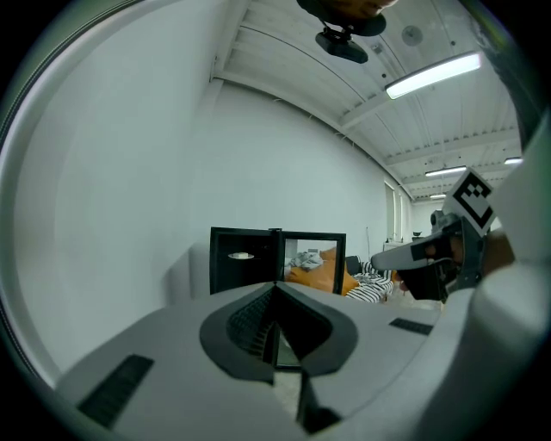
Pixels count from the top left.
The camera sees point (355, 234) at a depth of seven feet.
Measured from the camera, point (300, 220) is five feet away.
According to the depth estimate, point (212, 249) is two feet from the camera.
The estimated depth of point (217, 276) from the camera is two feet.
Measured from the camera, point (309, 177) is five feet away.
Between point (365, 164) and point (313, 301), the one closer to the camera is point (313, 301).
